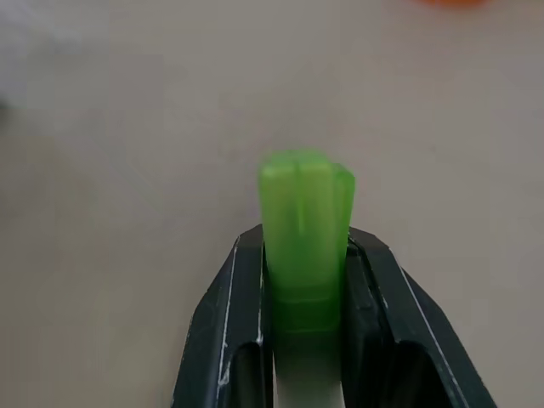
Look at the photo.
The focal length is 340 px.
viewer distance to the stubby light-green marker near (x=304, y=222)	64 mm
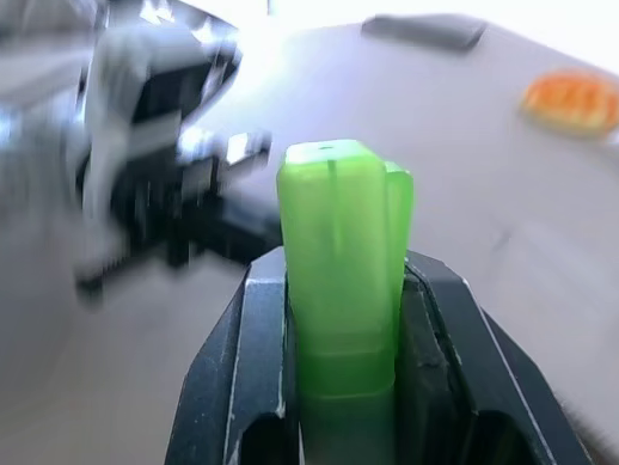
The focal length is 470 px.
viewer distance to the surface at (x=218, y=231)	230 mm
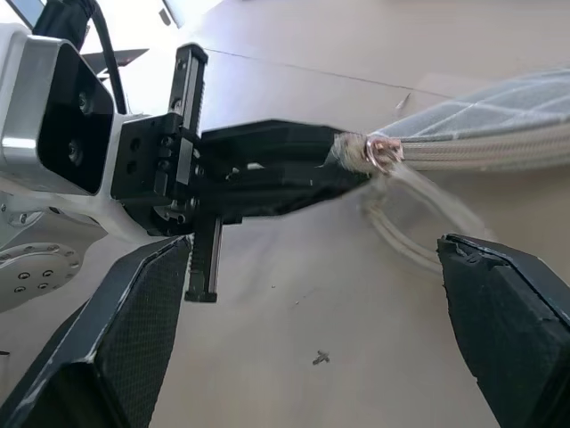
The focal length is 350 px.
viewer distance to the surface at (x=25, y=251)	184 mm
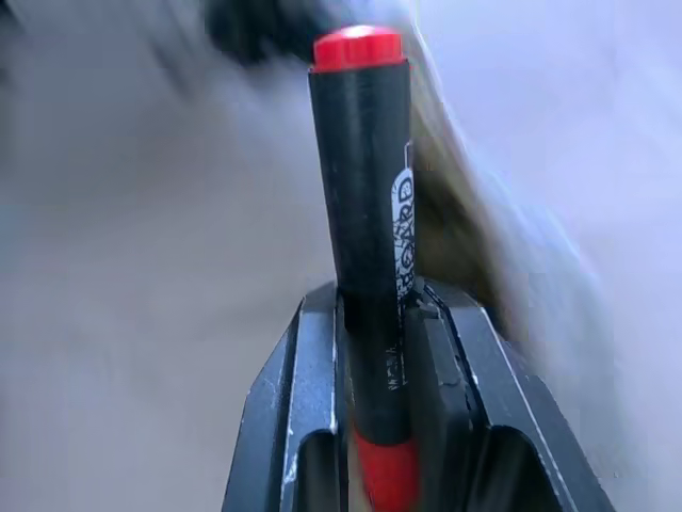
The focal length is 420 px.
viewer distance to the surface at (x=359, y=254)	83 mm
